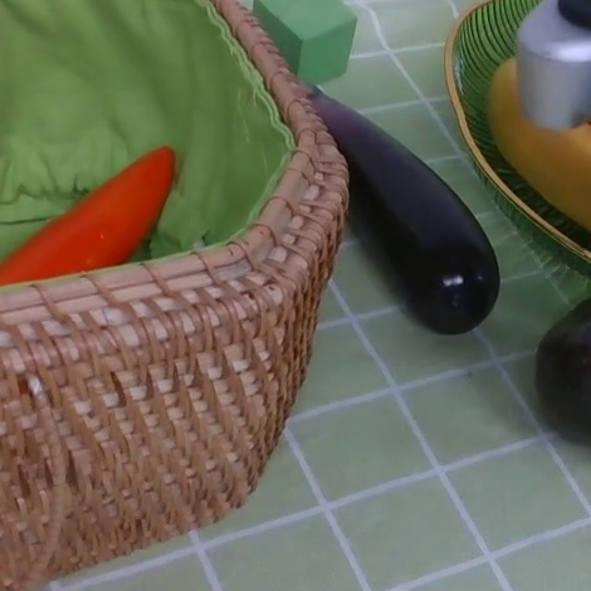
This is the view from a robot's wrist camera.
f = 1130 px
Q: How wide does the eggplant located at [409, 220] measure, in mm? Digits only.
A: 37
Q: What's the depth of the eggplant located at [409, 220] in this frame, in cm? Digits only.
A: 46.4
